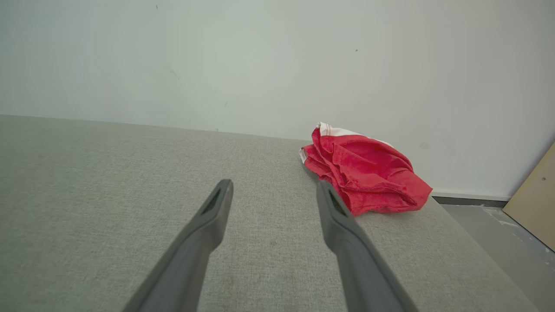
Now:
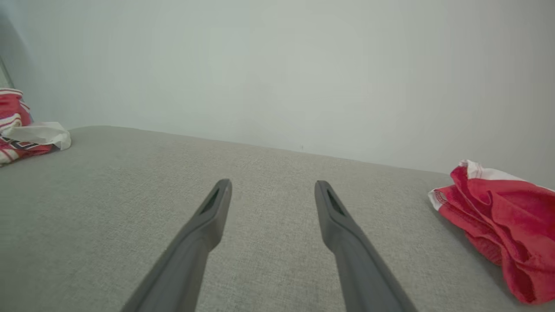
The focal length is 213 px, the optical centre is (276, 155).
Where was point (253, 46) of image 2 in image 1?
[156, 27]
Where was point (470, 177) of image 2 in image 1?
[322, 134]
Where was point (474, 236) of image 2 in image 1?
[320, 176]
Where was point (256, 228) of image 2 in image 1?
[140, 188]
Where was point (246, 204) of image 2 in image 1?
[133, 171]
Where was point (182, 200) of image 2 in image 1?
[63, 173]
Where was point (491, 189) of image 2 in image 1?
[335, 142]
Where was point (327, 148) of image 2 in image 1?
[241, 130]
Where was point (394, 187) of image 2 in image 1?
[278, 151]
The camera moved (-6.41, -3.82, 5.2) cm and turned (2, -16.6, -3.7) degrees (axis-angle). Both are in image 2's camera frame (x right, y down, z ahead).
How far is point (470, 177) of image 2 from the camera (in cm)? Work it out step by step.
Same point in image 1: (322, 134)
Lens distortion: too large to triangulate
Estimated depth ~ 23.9 cm
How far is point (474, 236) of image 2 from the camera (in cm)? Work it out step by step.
Same point in image 1: (320, 176)
Lens distortion: too large to triangulate
Estimated depth ~ 20.8 cm
